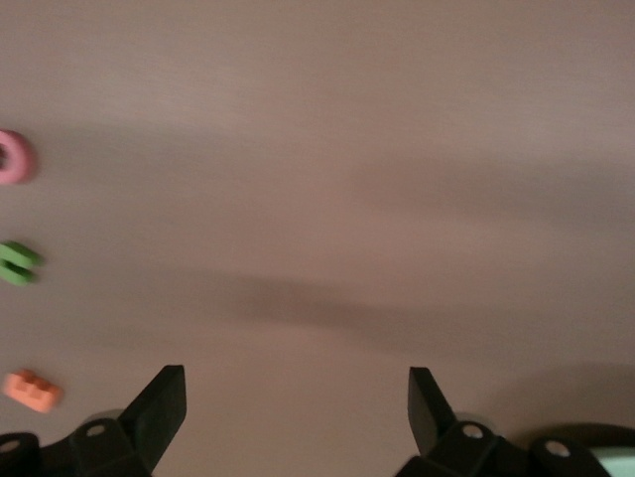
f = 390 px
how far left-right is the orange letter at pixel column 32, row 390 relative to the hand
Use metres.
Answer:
left 0.196
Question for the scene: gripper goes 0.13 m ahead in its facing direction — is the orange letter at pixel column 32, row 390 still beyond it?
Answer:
No
